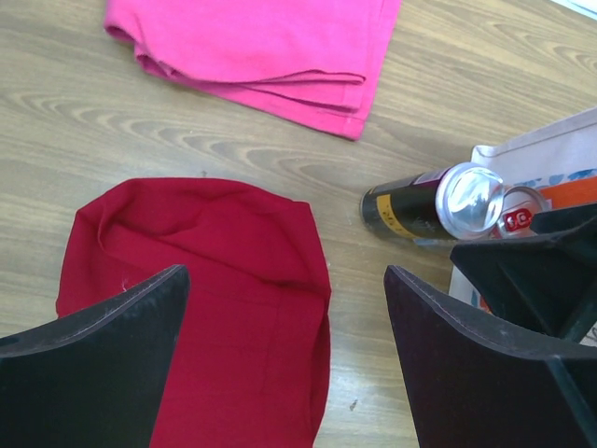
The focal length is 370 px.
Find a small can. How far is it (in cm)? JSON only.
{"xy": [454, 203], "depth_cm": 25.2}
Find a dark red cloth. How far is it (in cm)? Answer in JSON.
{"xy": [249, 377], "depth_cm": 31.9}
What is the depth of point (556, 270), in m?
0.159
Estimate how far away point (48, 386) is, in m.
0.068
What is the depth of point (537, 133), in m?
0.351
